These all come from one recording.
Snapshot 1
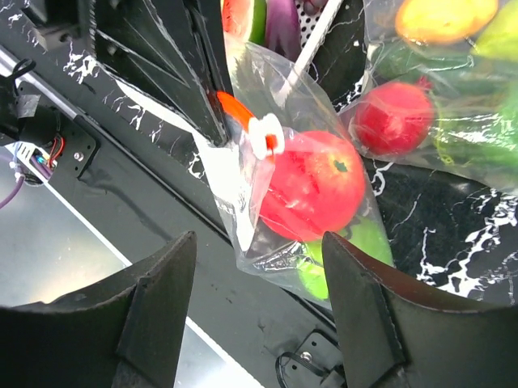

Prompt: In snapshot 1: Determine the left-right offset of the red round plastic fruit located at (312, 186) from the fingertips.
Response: right: 3.5 centimeters

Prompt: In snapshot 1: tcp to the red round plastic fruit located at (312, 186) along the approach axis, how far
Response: 5.8 centimeters

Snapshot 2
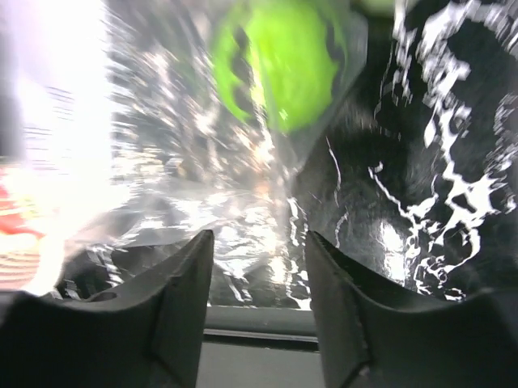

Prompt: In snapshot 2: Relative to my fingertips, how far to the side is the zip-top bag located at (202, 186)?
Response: left: 5.2 centimeters

